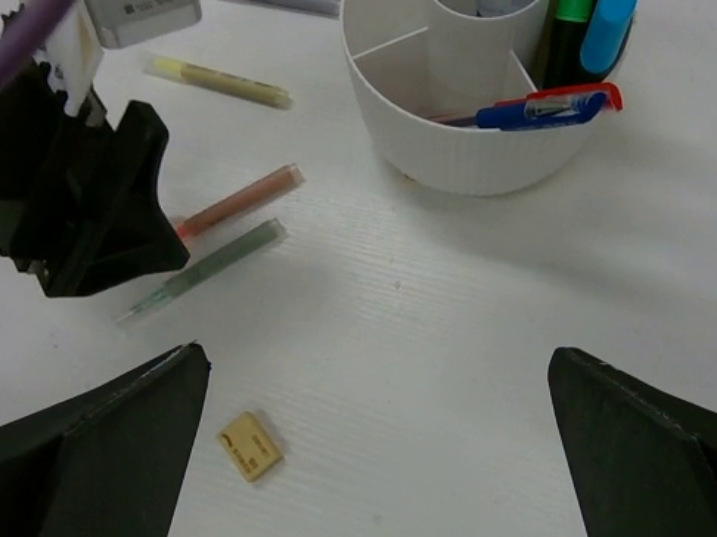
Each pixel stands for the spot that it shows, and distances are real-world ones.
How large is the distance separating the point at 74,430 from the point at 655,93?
389mm

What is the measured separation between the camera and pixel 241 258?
14.54 inches

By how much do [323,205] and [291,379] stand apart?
11.2cm

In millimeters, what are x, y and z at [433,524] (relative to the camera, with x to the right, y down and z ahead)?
(40, 135, 303)

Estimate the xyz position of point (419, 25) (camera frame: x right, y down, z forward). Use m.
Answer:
(0.038, -0.150, 0.359)

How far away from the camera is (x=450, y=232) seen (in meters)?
0.356

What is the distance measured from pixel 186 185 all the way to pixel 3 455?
1.088 feet

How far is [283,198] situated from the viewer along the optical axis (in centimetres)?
38.0

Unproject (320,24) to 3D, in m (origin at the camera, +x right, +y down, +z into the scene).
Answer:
(-0.027, -0.176, 0.422)

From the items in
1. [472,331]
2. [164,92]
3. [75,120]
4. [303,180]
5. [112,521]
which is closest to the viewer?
[112,521]

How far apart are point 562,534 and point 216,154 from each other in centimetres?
31.3

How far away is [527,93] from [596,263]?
0.116 metres

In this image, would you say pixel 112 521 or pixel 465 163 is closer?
pixel 112 521

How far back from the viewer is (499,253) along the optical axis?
0.347m

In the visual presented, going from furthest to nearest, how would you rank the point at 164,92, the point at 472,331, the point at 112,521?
the point at 164,92
the point at 472,331
the point at 112,521

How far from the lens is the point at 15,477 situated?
0.245 feet

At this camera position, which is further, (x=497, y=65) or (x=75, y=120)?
(x=497, y=65)

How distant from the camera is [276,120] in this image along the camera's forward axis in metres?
0.400

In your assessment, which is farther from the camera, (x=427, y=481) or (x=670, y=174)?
(x=670, y=174)

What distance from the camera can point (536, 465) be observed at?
305 millimetres

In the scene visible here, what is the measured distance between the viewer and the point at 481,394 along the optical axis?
322 millimetres

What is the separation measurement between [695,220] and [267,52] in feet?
1.001

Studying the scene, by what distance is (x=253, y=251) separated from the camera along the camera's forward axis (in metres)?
0.370
